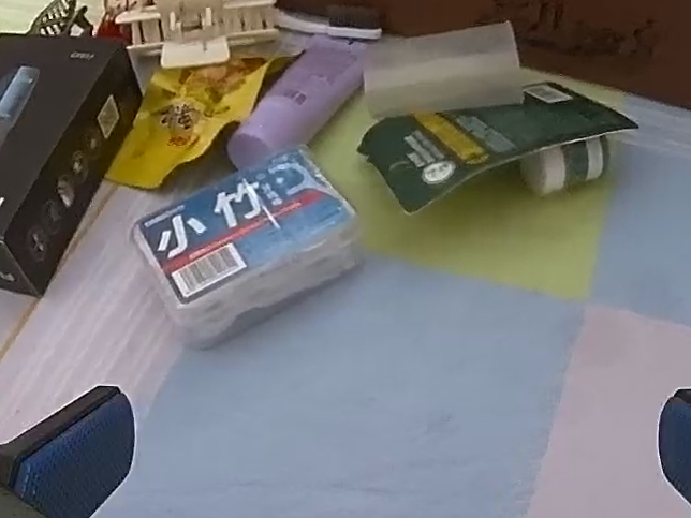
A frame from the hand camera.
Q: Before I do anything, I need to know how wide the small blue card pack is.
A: 80 mm
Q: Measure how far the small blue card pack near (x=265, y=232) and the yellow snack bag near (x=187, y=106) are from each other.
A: 97 mm
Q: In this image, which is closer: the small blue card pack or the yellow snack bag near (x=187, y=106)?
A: The small blue card pack
